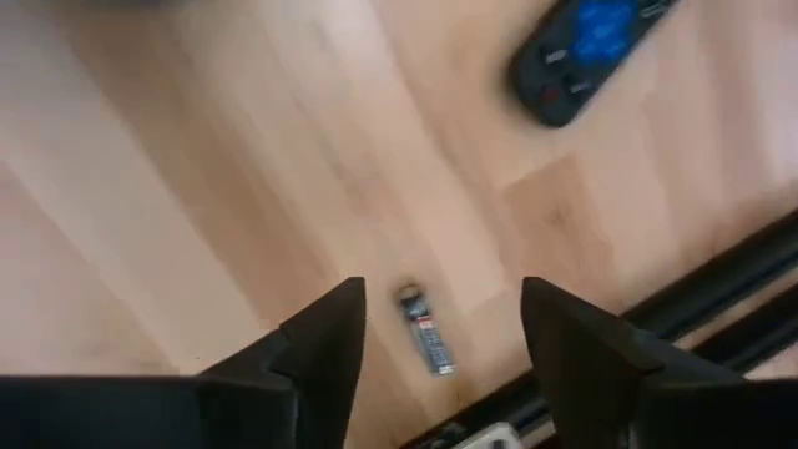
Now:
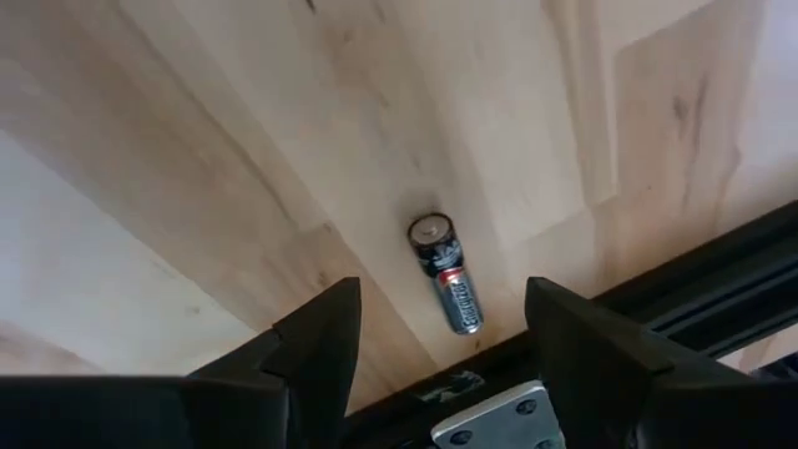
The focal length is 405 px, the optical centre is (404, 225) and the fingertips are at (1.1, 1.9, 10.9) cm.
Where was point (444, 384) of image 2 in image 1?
[436, 434]
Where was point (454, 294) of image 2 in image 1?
[426, 338]
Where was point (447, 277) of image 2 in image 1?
[419, 323]
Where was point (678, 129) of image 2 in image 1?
[559, 232]
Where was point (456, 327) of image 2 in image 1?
[433, 369]
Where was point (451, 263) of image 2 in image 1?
[421, 313]
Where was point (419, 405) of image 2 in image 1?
out of view
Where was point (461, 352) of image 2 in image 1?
[446, 404]
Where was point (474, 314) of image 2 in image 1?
[444, 356]
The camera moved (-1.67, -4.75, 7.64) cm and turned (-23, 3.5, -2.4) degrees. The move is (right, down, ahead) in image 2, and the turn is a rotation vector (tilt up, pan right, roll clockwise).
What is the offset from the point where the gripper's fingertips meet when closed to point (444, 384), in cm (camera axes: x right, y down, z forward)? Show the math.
Same point in image 1: (436, 434)
Lens distortion: small
Corrected for the turn = (436, 434) rotated by (23, -3.5, 2.4) degrees = (404, 256)
Parallax in y = 256 - 384 = -128 px
Pixels from centre = 256 - 225 = 31 px
Depth = (focal length × move down - pixels from centre × move ahead) / parallax = (405 × (-4.75) - 31 × 7.64) / (-128) = (-1923.75 - 236.84) / (-128) = -2160.59 / (-128) = 16.9 cm
Right of the camera = (x - centre x) × depth / focal length = (444 - 404) × 16.9 / 405 = 1.7 cm
Down from the camera = (y - centre y) × depth / focal length = (384 - 225) × 16.9 / 405 = 6.6 cm
Offset = (right, down, depth) - fingertips = (1.7, 6.6, 16.9) - (1.1, 1.9, 10.9) = (0.6, 4.7, 6.0) cm
Between the fingers? no
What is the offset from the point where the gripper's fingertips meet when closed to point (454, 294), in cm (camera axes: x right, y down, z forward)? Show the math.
Same point in image 1: (426, 338)
Lens distortion: small
Corrected for the turn = (426, 338) rotated by (23, -3.5, 2.4) degrees = (399, 173)
Parallax in y = 173 - 294 = -121 px
Pixels from centre = 173 - 225 = -52 px
Depth = (focal length × move down - pixels from centre × move ahead) / parallax = (405 × (-4.75) - (-52) × 7.64) / (-121) = (-1923.75 - (-397.28)) / (-121) = -1526.47 / (-121) = 12.6 cm
Right of the camera = (x - centre x) × depth / focal length = (454 - 404) × 12.6 / 405 = 1.6 cm
Down from the camera = (y - centre y) × depth / focal length = (294 - 225) × 12.6 / 405 = 2.1 cm
Offset = (right, down, depth) - fingertips = (1.6, 2.1, 12.6) - (1.1, 1.9, 10.9) = (0.5, 0.2, 1.7) cm
Between the fingers? maybe
